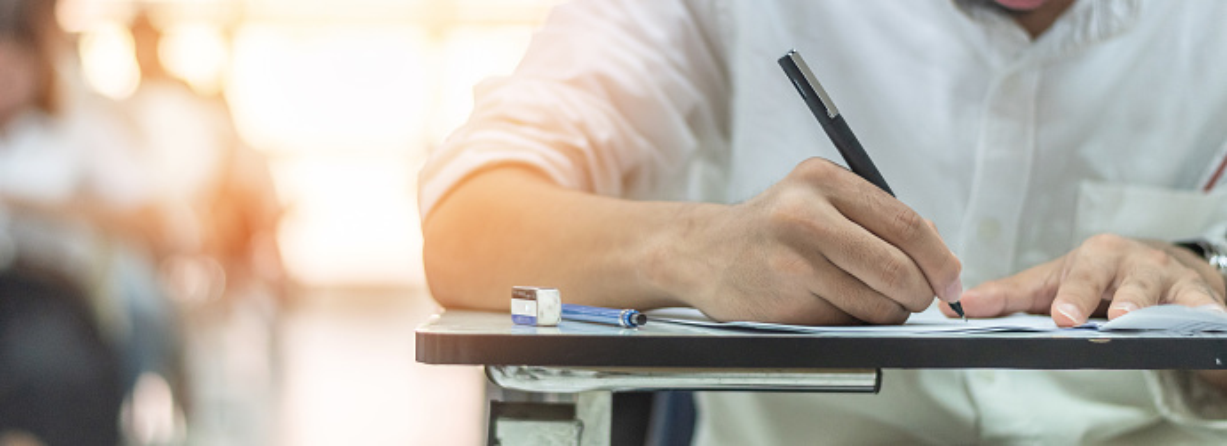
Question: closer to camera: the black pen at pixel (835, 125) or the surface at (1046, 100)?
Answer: the black pen at pixel (835, 125)

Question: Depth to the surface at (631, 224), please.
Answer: approx. 77.3 centimeters

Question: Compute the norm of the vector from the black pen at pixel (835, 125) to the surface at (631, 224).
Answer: approx. 13.9 centimeters

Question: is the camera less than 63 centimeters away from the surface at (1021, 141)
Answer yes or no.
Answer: no

